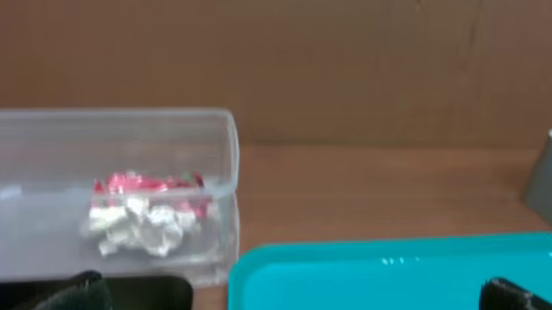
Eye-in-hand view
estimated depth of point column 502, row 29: 0.584 metres.
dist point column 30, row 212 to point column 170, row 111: 0.187 metres.
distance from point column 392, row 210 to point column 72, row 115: 0.413 metres.
